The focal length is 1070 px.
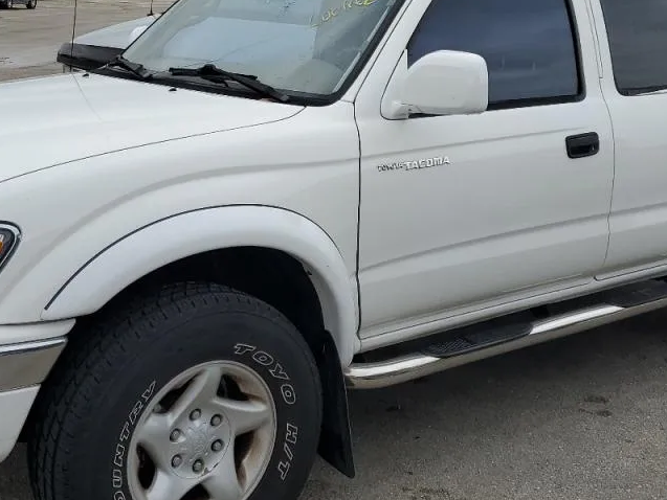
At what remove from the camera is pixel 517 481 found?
371 centimetres

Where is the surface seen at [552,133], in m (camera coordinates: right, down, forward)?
(0.77, -0.41, 3.72)

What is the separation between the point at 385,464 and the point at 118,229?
1533mm

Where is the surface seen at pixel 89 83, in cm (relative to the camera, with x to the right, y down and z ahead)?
(-87, -60, 381)

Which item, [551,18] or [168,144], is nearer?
[168,144]

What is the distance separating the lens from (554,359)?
490 centimetres

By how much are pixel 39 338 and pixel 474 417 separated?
6.77ft

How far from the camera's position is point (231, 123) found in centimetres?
310

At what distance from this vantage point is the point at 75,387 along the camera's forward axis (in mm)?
2751

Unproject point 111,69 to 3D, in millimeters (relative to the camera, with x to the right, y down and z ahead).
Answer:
(-839, -685, 4052)

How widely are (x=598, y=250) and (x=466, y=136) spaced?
2.81ft

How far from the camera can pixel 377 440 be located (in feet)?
13.2

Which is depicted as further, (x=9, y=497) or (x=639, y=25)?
(x=639, y=25)

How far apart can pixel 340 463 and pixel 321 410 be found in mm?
197

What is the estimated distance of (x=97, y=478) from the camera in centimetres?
277

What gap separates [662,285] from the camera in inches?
175

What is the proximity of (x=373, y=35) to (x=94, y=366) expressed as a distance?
1415mm

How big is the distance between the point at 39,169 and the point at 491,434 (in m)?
2.12

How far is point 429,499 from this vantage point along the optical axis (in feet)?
11.7

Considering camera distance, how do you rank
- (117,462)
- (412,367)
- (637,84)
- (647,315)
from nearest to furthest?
(117,462) < (412,367) < (637,84) < (647,315)

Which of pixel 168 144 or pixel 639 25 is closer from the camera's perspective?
pixel 168 144

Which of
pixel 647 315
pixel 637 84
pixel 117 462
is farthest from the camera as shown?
pixel 647 315

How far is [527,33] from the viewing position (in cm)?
379
